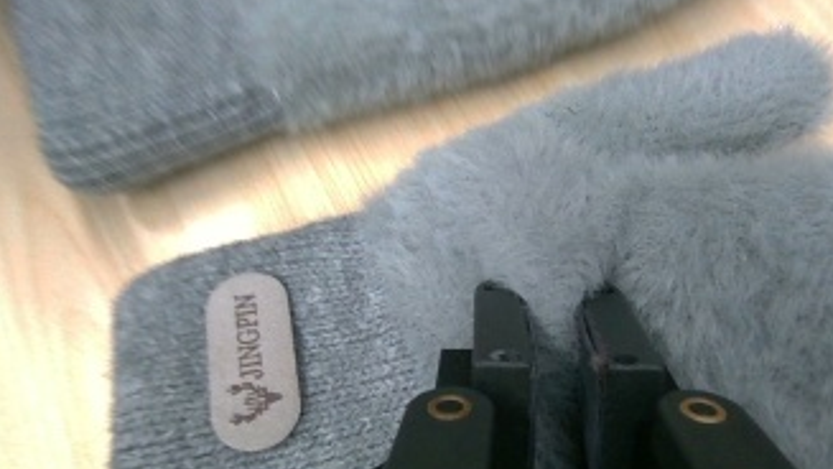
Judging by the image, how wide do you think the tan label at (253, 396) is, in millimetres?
20 millimetres
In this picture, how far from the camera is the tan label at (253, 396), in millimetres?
The tan label at (253, 396) sits about 125 millimetres away.
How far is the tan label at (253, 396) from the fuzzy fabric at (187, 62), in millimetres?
Close to 87 millimetres.
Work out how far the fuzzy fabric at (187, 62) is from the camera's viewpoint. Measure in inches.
Around 5.6 inches.
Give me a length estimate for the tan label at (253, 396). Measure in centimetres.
That's around 4.1 centimetres.
